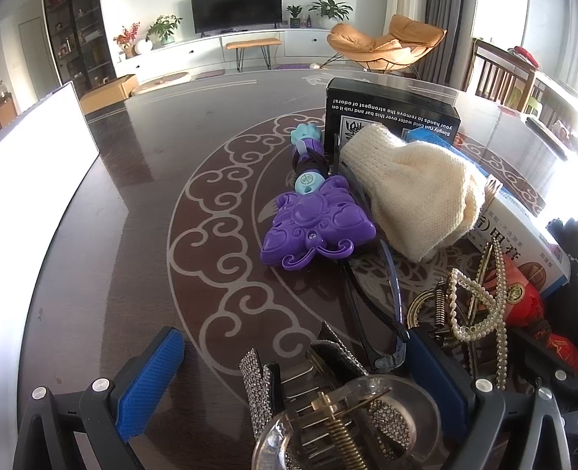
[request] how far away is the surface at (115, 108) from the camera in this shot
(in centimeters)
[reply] Depth: 37.3 cm.
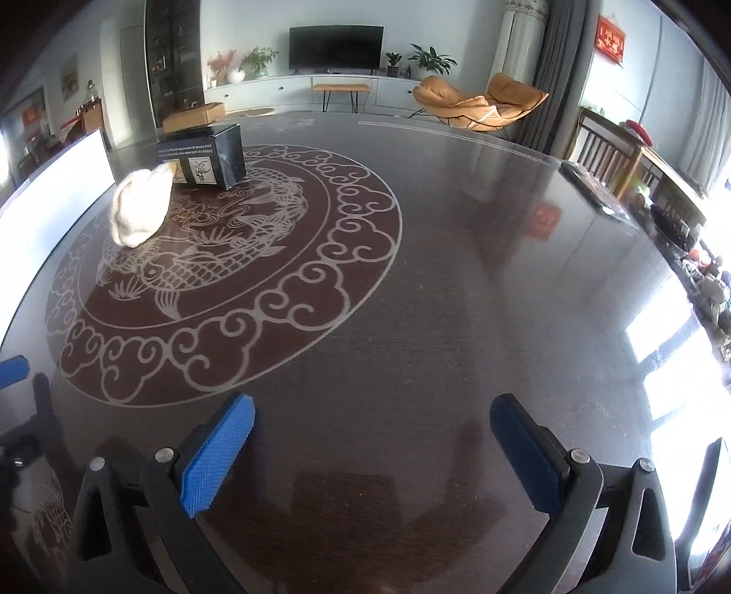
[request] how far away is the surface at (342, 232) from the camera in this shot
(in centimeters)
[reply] Depth: 19.4 cm.
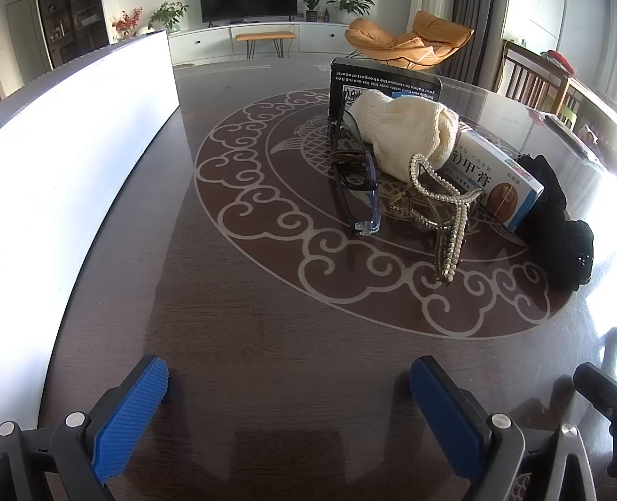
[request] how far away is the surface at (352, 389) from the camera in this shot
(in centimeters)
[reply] Depth: 10.8 cm.
